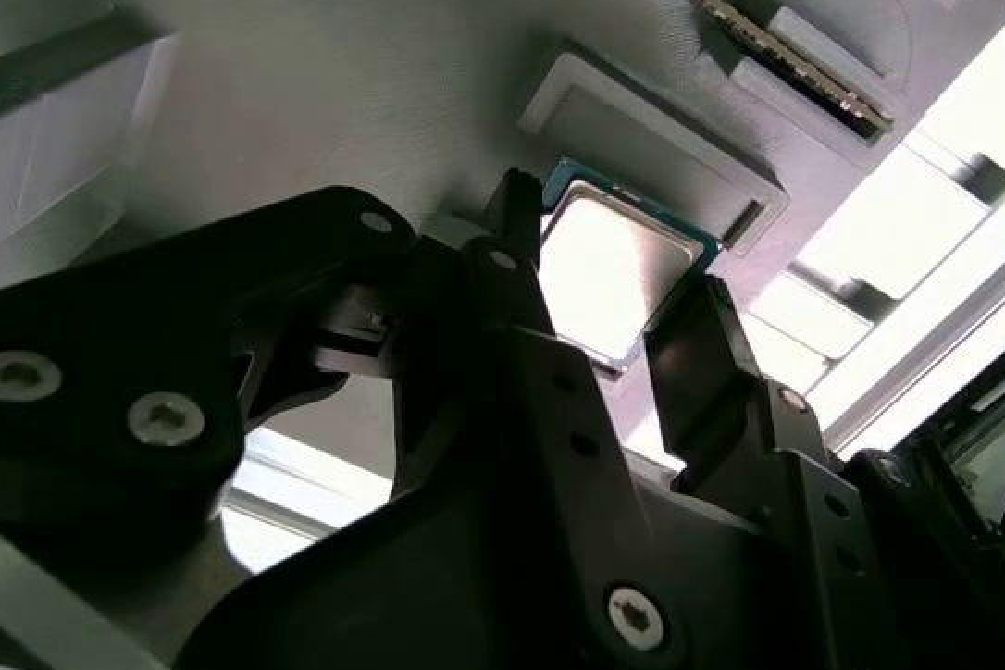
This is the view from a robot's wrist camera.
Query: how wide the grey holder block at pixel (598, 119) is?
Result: 1.8 centimeters
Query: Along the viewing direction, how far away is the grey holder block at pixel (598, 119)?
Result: 14.7 centimeters
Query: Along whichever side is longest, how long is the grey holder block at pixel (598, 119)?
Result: 5.7 centimeters
